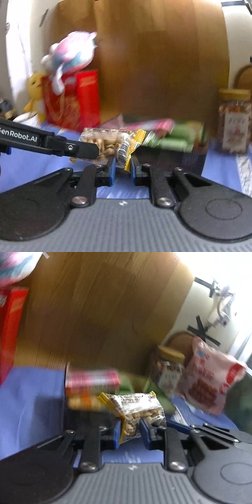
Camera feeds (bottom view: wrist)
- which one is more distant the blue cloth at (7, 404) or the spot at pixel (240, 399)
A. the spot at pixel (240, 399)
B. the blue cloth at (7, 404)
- A. the spot at pixel (240, 399)
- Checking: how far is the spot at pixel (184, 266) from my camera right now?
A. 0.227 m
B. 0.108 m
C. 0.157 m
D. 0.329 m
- D. 0.329 m
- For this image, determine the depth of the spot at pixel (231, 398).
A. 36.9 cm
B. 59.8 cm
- B. 59.8 cm
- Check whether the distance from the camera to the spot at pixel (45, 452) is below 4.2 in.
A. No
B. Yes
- B. Yes
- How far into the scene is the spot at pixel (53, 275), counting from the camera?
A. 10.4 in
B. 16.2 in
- A. 10.4 in
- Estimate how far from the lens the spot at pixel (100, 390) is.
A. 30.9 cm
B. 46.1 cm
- A. 30.9 cm
